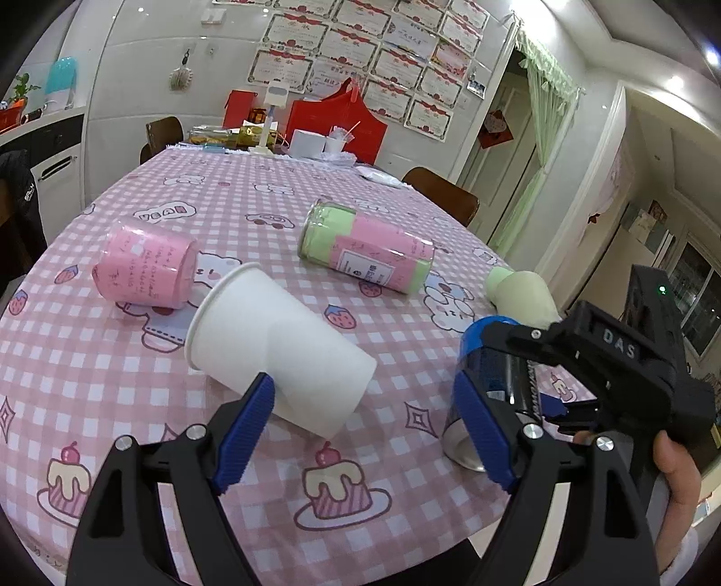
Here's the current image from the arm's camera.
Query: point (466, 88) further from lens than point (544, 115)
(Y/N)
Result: N
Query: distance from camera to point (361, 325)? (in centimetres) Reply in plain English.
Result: From the look of it, point (361, 325) is 24.4 centimetres from the camera.
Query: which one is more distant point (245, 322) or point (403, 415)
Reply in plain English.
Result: As for point (245, 322) and point (403, 415), the farther away is point (403, 415).
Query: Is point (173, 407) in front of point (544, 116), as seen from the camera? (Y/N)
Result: Y
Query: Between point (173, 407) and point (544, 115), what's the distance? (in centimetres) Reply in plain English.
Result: Between point (173, 407) and point (544, 115), the distance is 232.2 centimetres.
